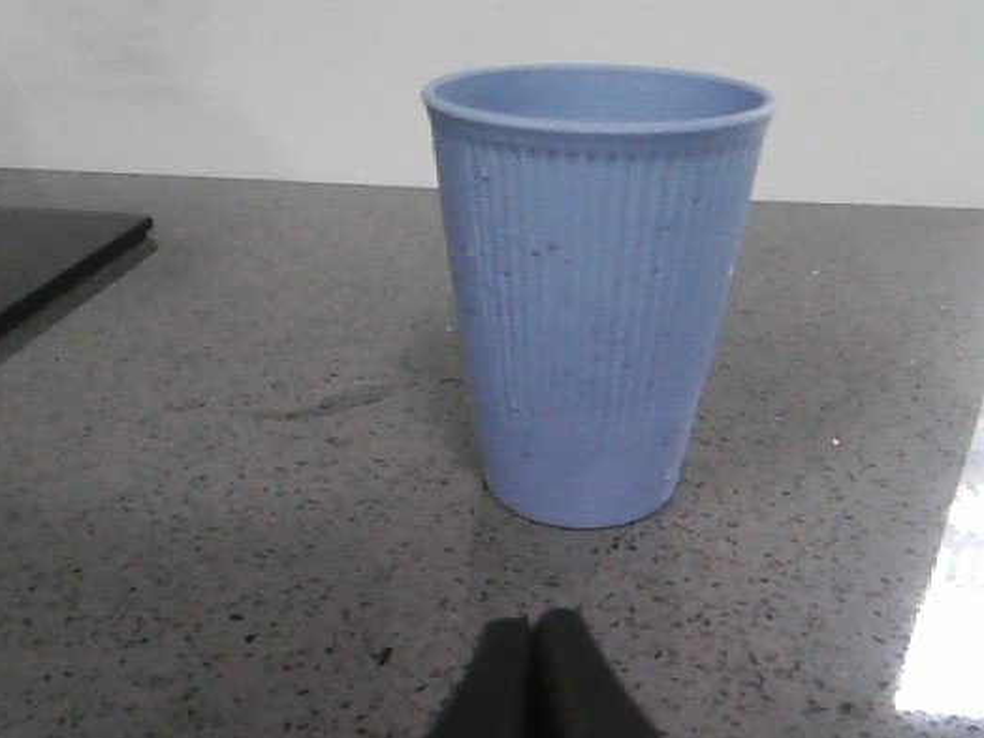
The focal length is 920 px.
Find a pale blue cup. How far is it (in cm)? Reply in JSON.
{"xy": [595, 294], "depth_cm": 20.6}
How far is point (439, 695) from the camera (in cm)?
19.6
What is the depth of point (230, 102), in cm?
53.9
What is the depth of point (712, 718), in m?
0.192
